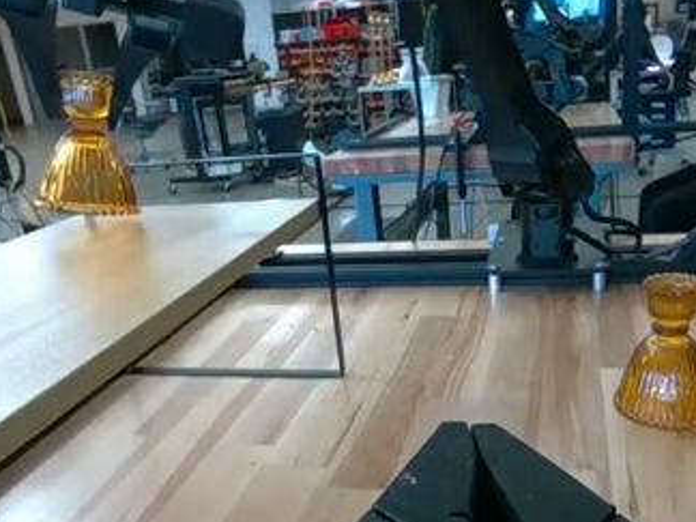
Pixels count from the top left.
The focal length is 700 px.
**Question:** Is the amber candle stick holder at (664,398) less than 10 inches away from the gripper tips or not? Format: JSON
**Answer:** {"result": false}

